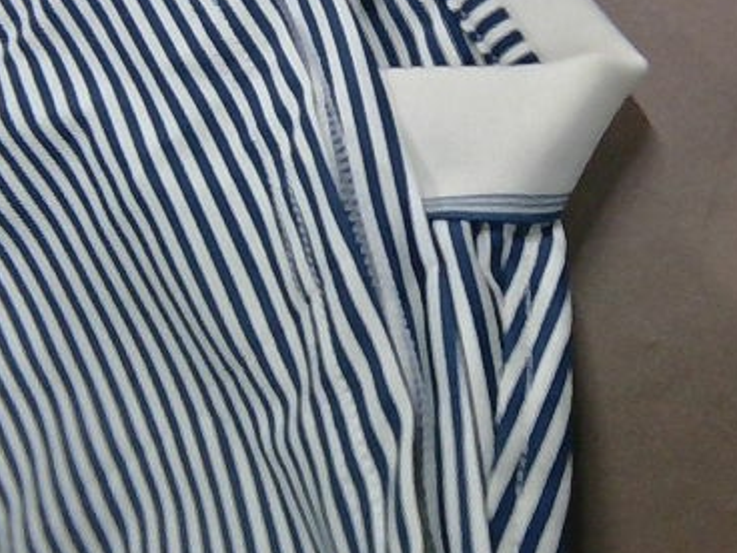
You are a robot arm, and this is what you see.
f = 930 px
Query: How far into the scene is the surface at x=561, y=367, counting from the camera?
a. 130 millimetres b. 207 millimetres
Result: b
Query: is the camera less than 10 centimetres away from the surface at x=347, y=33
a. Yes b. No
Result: b
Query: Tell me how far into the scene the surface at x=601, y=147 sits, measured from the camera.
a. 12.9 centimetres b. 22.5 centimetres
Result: b
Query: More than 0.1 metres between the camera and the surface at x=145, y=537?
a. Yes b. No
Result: a
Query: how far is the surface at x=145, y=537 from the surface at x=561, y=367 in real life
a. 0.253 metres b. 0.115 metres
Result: b
